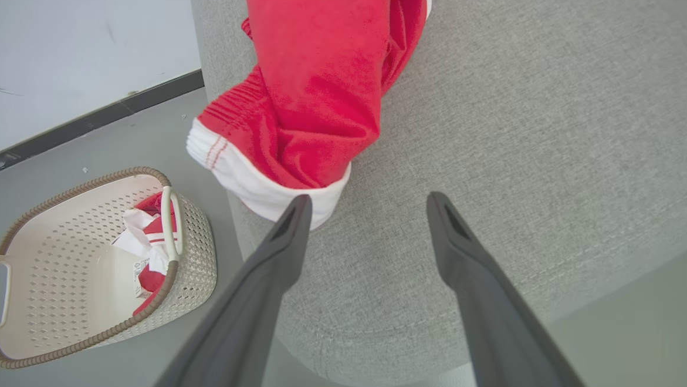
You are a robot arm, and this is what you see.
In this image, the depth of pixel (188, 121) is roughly 61.5 centimetres.
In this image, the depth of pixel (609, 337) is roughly 36.6 centimetres.
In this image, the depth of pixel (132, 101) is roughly 65.4 centimetres.
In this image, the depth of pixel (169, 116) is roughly 62.4 centimetres.
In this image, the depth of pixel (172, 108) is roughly 63.0 centimetres.
